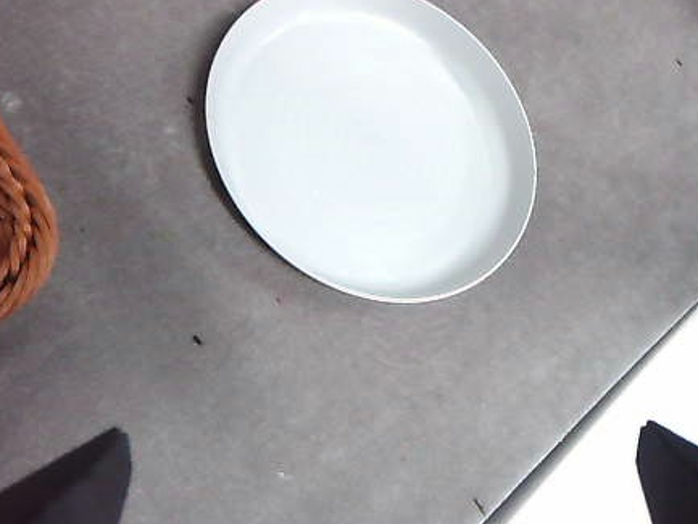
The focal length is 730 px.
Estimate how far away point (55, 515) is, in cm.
9.8
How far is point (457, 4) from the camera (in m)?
0.459
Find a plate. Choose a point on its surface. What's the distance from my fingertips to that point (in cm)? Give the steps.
Where the fingertips would meet: pixel (392, 444), depth ≈ 12.3 cm
Plate: pixel (368, 129), depth ≈ 40.1 cm
Ahead = object depth − fingertip depth = 40.1 − 12.3 = 27.8 cm
Right of the fingertips ≈ -1.1 cm
Down from the fingertips ≈ -10.6 cm
Total distance = √(ahead² + right² + down²) = √(27.8² + (-1.1)² + (-10.6)²) = 29.8 cm
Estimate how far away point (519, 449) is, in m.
0.382
